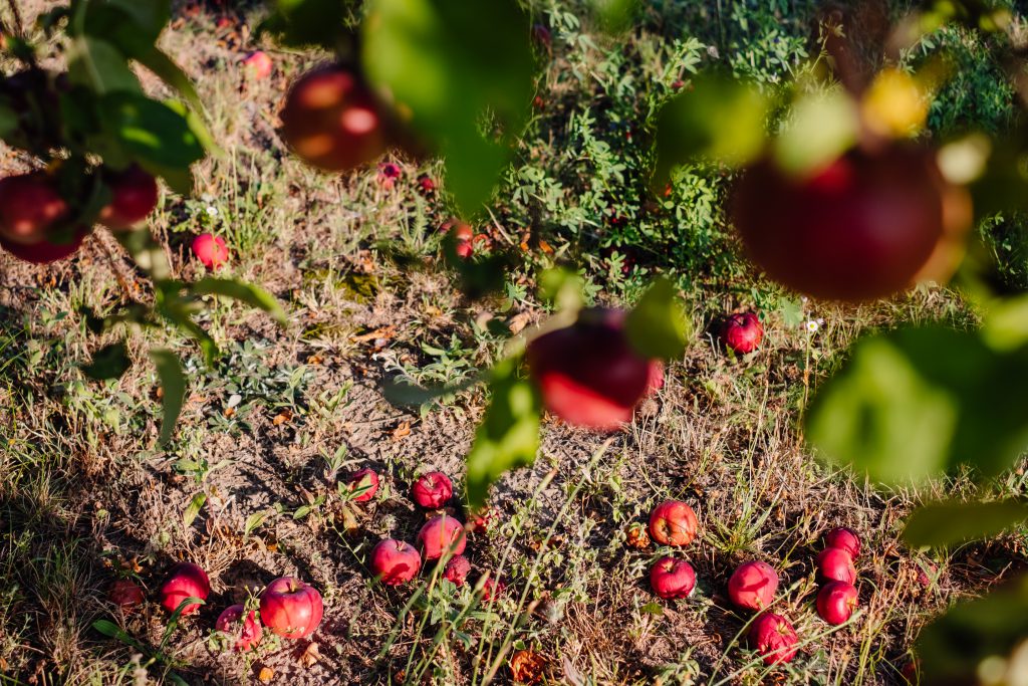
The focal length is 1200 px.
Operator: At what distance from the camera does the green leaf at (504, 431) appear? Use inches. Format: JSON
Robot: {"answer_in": 20.8}
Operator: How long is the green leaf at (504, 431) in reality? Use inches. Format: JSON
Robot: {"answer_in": 2.7}
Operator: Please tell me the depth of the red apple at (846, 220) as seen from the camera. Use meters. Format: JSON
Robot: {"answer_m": 0.429}
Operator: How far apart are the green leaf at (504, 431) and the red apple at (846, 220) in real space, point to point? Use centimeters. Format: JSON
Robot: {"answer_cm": 17.8}
